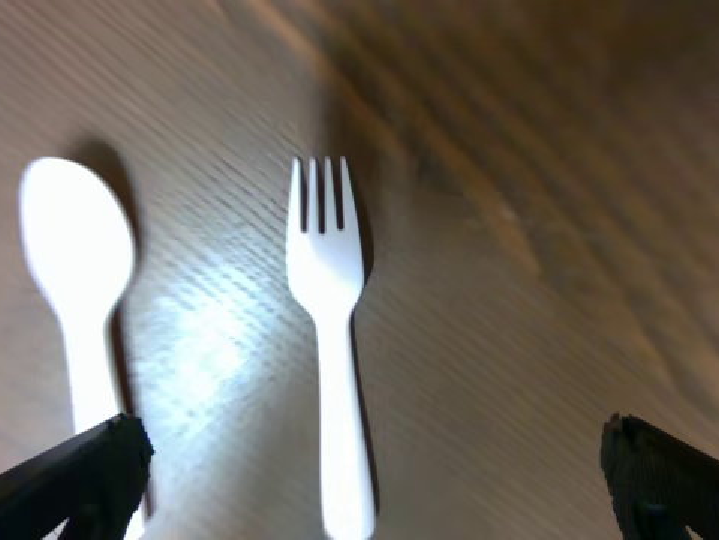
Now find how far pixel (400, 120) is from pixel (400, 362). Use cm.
Around 8.8 cm.
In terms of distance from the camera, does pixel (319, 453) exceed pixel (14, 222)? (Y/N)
Y.
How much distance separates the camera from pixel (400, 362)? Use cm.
Around 18.6 cm.
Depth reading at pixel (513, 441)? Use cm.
Around 19.6 cm.
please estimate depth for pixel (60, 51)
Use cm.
Around 15.5 cm.
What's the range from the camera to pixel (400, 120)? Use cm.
Around 16.0 cm.
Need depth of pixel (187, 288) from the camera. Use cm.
Around 17.9 cm.
